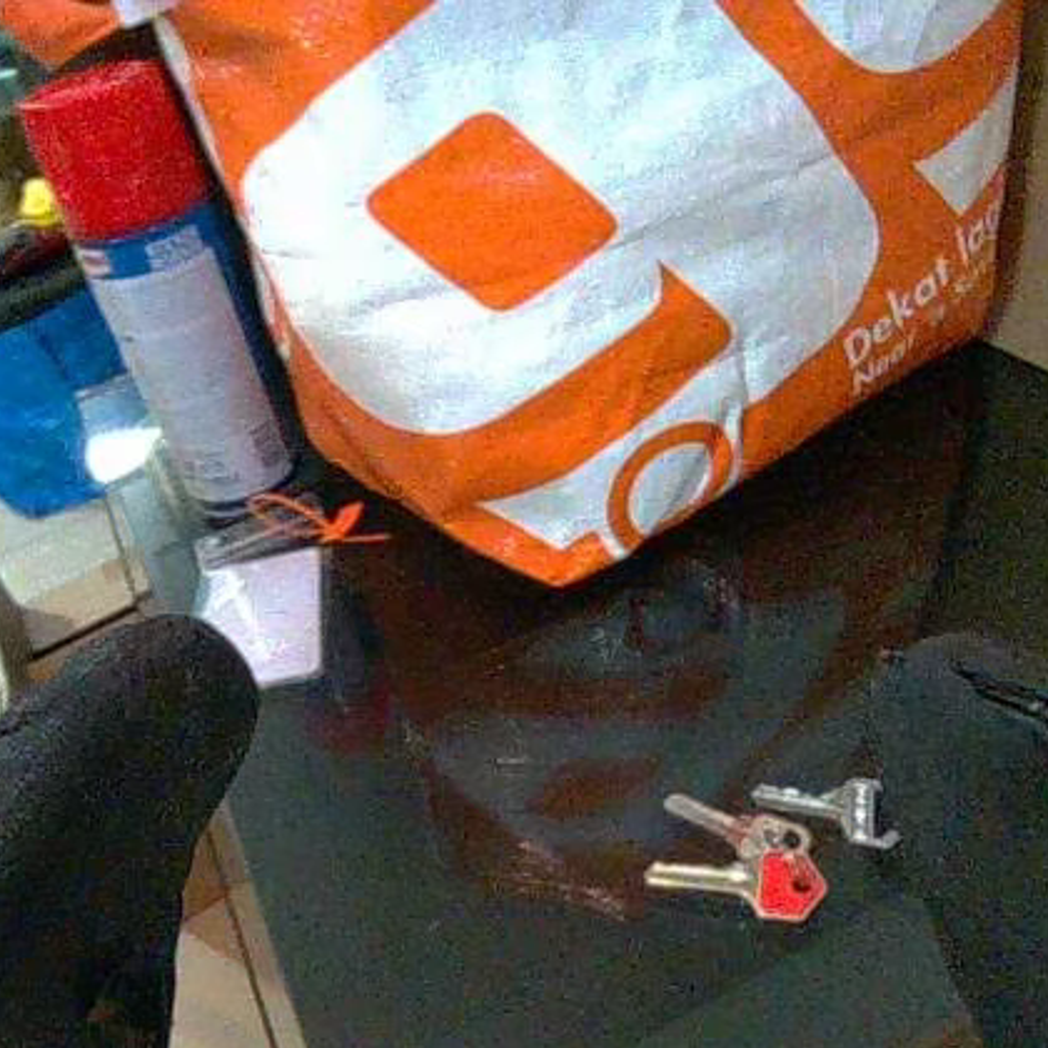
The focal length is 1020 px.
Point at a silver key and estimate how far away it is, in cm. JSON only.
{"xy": [754, 834], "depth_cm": 30.6}
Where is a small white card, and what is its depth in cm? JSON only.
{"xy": [260, 605], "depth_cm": 43.2}
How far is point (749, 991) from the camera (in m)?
0.277
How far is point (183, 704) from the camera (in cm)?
8.8
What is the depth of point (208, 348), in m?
0.429
